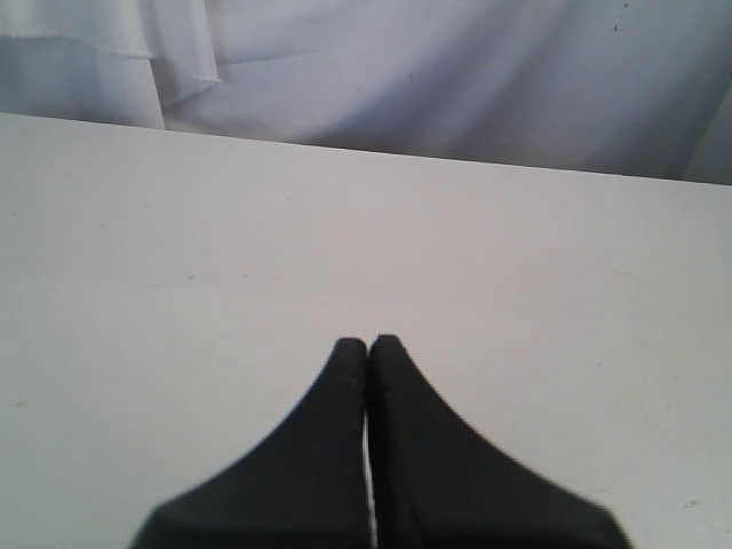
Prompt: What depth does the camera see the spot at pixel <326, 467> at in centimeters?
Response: 6.8

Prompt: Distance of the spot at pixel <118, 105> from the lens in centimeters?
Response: 79.9

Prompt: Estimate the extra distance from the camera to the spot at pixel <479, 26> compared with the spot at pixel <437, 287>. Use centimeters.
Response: 33.1

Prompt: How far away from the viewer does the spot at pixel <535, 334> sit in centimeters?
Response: 42.1

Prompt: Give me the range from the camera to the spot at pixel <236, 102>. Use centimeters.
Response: 84.6

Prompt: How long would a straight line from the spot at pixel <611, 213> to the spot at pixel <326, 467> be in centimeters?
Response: 59.5

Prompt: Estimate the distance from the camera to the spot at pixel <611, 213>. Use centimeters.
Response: 59.7

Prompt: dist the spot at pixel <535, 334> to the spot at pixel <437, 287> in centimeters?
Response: 8.5

